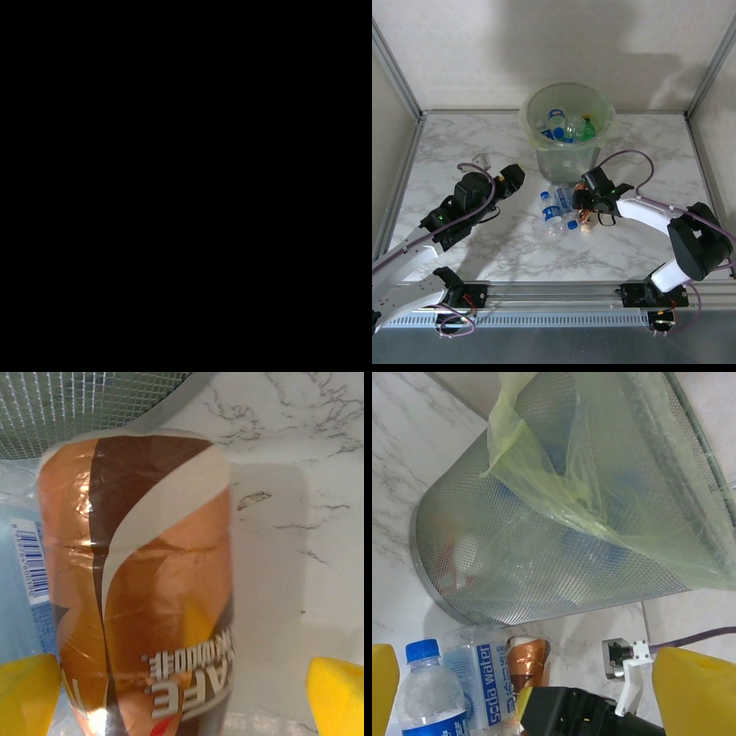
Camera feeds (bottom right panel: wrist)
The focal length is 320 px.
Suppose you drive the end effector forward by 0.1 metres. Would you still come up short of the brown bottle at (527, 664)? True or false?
true
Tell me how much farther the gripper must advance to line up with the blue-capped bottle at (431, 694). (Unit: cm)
11 centimetres
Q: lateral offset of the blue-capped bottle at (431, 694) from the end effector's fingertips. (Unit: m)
left by 0.08 metres
